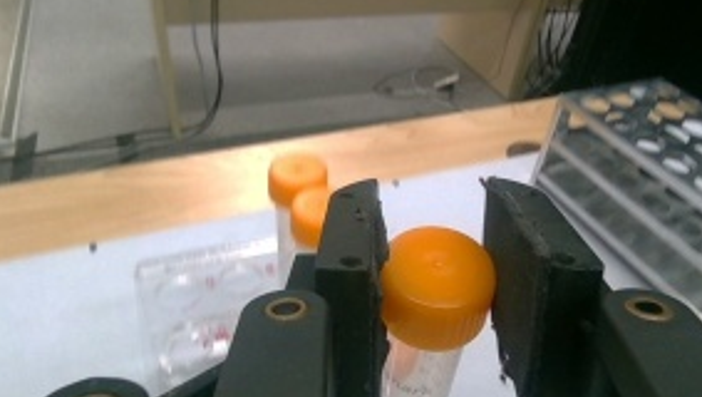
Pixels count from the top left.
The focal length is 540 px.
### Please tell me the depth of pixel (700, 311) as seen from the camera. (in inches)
11.6 inches from the camera.

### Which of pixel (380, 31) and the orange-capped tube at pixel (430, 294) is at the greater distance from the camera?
Pixel (380, 31) is the farther one.

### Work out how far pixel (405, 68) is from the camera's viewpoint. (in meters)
Somewhere near 2.121 meters.

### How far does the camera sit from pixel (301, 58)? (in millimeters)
It's roughly 2122 millimeters from the lens.

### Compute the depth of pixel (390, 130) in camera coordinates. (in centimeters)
Depth: 48.3 centimeters.

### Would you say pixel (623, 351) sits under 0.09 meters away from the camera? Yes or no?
yes

